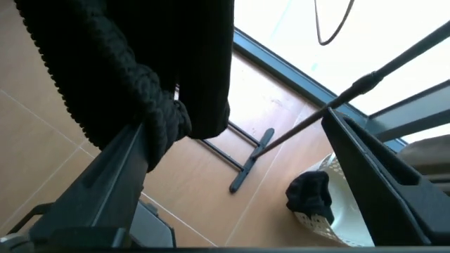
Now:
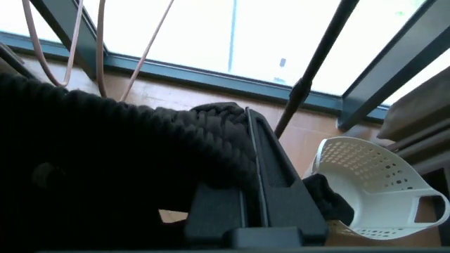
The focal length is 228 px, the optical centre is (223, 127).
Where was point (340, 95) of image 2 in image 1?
[368, 114]
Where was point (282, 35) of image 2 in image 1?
[344, 34]
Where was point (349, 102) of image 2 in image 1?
[374, 124]
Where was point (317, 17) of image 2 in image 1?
[387, 29]
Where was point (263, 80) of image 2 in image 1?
[303, 71]
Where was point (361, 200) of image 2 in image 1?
[345, 212]
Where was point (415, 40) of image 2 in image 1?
out of view
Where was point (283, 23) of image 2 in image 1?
[351, 23]
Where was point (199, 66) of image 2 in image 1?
[249, 33]
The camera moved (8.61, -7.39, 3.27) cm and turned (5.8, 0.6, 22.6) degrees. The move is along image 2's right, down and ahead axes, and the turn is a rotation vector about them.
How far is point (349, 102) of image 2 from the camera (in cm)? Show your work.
In image 1: (374, 124)
Lens distortion: small
Corrected for the turn = (374, 124) rotated by (-5.8, -0.6, -22.6) degrees = (361, 90)
Shift in x = 361 - 349 = 12 px
Pixels from centre = 361 - 223 = 138 px
Depth = (focal length * move right - pixels from centre * move ahead) / shift = (228 * 8.61 - 138 * 3.27) / 12 = (1963.08 - 451.26) / 12 = 1511.82 / 12 = 126.0 cm
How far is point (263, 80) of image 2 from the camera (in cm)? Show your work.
In image 1: (303, 71)
Lens distortion: small
Corrected for the turn = (303, 71) rotated by (-5.8, -0.6, -22.6) degrees = (276, 70)
Shift in x = 276 - 263 = 13 px
Pixels from centre = 276 - 223 = 53 px
Depth = (focal length * move right - pixels from centre * move ahead) / shift = (228 * 8.61 - 53 * 3.27) / 13 = (1963.08 - 173.31) / 13 = 1789.77 / 13 = 137.7 cm
